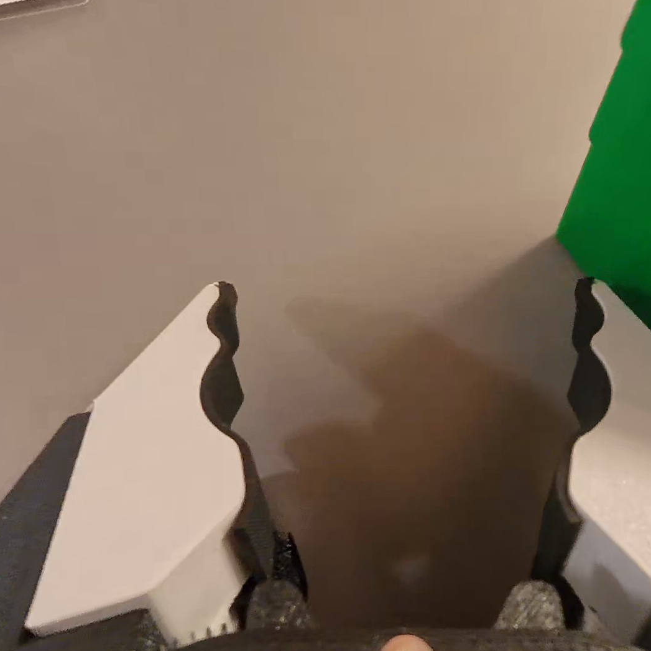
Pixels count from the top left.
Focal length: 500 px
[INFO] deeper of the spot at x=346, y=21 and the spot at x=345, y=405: The spot at x=346, y=21.
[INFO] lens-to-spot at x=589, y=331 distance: 106 millimetres.
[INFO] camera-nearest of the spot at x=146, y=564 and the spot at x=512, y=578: The spot at x=146, y=564.
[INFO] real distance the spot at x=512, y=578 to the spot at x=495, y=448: 35 millimetres.
